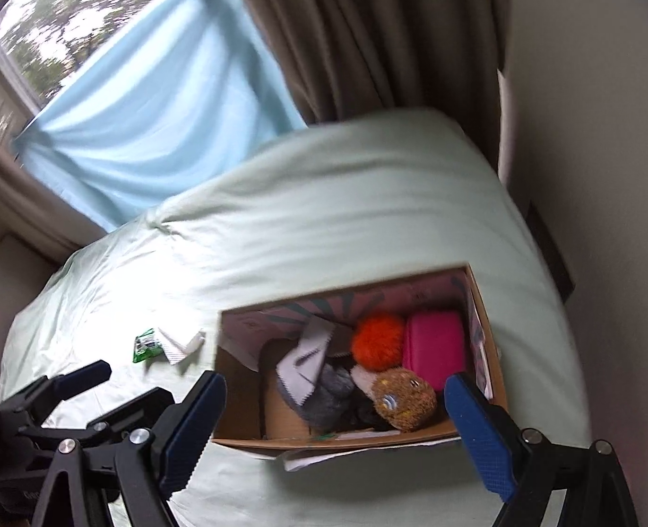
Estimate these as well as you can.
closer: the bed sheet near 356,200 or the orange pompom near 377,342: The orange pompom
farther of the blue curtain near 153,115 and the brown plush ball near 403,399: The blue curtain
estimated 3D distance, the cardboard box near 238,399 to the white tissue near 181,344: 19.3 cm
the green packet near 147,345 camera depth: 47.9 cm
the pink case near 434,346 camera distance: 28.4 cm
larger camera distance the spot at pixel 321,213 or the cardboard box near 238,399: The spot at pixel 321,213
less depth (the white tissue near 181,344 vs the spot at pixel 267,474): The spot at pixel 267,474
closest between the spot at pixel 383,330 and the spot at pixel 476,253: The spot at pixel 383,330
